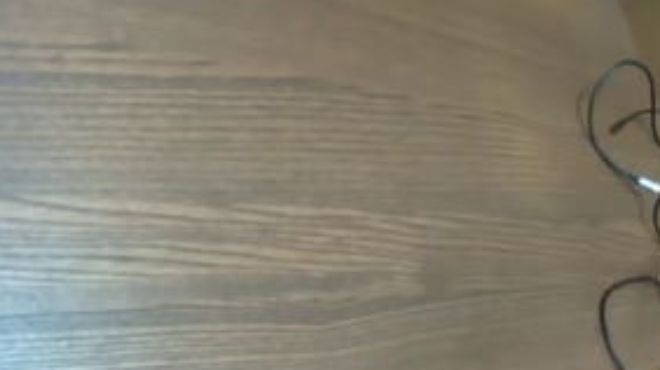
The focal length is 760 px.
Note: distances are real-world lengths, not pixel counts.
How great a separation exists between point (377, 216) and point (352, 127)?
8.3 cm

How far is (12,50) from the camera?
0.510m

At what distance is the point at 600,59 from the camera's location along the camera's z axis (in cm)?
97.9

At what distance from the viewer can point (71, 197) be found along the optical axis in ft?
1.601

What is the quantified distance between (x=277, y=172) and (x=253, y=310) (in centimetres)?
11.5

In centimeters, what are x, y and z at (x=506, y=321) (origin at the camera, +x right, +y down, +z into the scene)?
(15.7, 12.2, 65.8)

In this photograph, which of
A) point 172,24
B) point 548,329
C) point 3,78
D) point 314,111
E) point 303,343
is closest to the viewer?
point 3,78

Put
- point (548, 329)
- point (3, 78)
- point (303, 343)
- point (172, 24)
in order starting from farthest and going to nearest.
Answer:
1. point (548, 329)
2. point (172, 24)
3. point (303, 343)
4. point (3, 78)

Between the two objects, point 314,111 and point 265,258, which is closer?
point 265,258

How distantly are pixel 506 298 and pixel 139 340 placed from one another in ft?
1.111

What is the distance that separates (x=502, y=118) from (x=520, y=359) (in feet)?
0.867

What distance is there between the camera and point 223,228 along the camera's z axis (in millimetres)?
538

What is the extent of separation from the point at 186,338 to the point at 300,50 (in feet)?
0.915

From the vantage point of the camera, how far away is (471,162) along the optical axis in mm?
726

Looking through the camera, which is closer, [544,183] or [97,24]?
[97,24]

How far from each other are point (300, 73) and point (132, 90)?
0.153 metres

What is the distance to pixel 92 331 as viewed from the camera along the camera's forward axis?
0.458m

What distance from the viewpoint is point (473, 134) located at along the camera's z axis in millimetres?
747

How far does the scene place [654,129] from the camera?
3.238ft

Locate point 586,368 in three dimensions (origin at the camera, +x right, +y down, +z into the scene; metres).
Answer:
(0.244, 0.175, 0.695)

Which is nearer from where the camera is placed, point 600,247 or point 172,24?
point 172,24

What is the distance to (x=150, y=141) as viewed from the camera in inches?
21.12

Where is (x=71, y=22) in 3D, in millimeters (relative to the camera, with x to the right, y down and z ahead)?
(-172, -109, 542)
